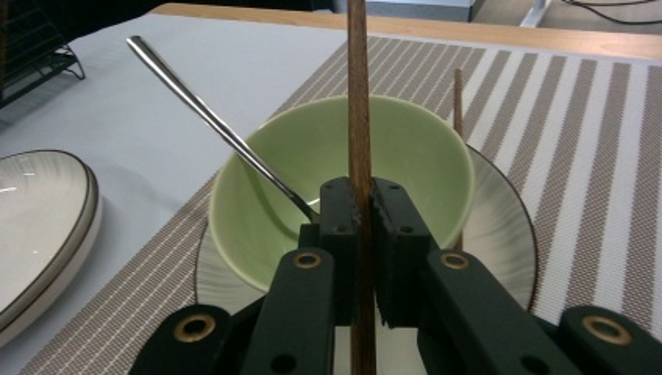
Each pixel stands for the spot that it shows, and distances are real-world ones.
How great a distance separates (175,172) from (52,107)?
26.0cm

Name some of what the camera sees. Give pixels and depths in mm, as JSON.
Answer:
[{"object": "chopstick", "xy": [358, 94], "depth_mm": 103}, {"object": "spoon", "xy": [211, 117], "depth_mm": 179}, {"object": "cup", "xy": [311, 146], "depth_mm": 206}, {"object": "table", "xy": [480, 30], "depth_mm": 383}, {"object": "saucer", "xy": [503, 235], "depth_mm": 180}, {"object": "striped mat", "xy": [576, 157], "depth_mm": 229}]

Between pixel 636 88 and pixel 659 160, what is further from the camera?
pixel 636 88

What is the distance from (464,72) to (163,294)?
0.30 m

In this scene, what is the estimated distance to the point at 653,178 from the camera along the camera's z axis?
20.9 cm

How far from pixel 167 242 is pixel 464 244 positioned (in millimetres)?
203

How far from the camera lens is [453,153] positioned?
0.16m

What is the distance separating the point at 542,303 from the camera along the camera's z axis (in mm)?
174

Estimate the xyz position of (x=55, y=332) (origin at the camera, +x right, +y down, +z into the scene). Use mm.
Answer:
(-175, 92, 214)

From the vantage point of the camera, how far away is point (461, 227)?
0.397ft

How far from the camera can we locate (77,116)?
392 mm

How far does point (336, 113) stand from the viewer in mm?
199

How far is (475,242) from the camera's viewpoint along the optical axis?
0.650ft

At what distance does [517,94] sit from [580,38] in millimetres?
143

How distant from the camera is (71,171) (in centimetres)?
27.4

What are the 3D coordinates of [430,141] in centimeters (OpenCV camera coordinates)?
(5.2, -2.4, 17.6)

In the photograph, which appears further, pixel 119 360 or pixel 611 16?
pixel 611 16

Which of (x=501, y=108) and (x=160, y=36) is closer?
(x=501, y=108)
